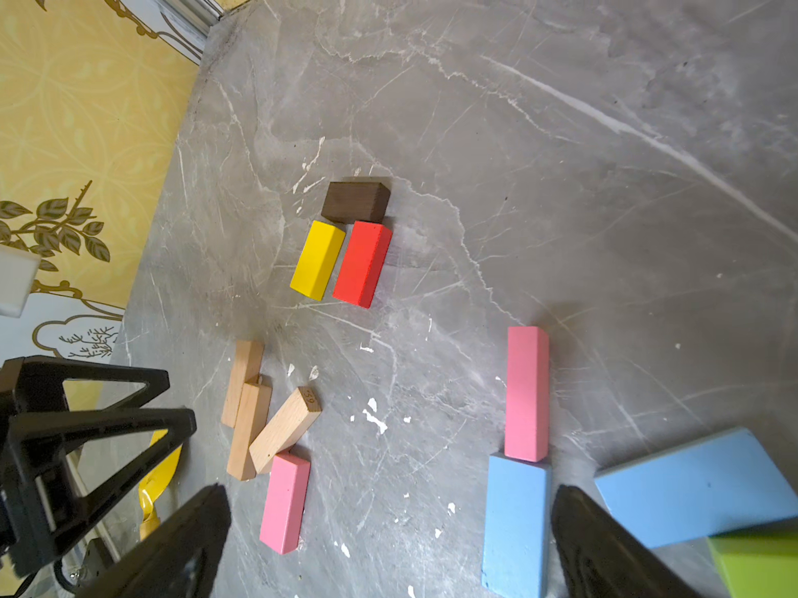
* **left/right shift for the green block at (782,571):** 5 inches to the right
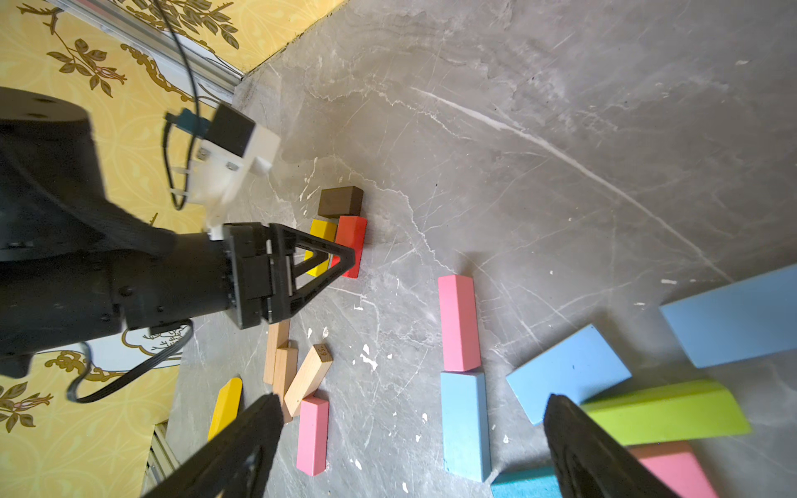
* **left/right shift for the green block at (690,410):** 5 inches to the right
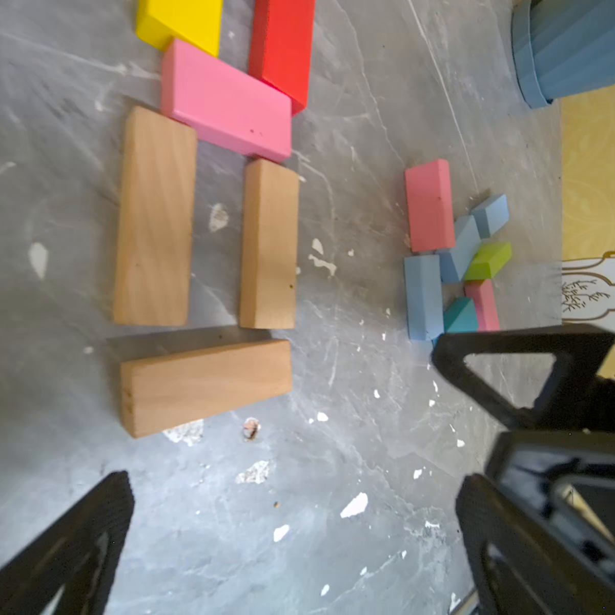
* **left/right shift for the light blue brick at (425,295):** 4 inches to the right
